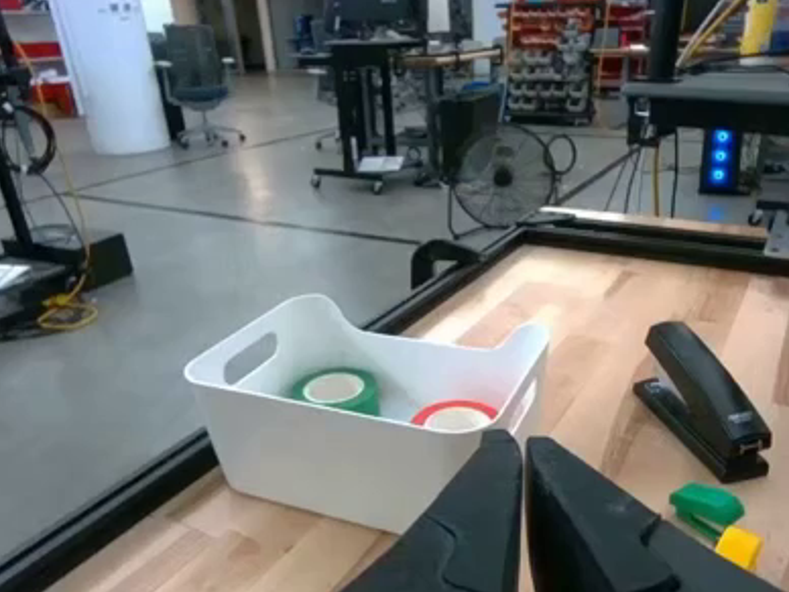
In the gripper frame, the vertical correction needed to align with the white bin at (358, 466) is 12cm down.
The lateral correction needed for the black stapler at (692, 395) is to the right.
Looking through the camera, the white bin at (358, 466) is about 35cm away.
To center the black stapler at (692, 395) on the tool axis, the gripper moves 14cm right and 12cm down.
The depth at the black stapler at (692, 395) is 43cm.
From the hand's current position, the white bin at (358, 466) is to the left.
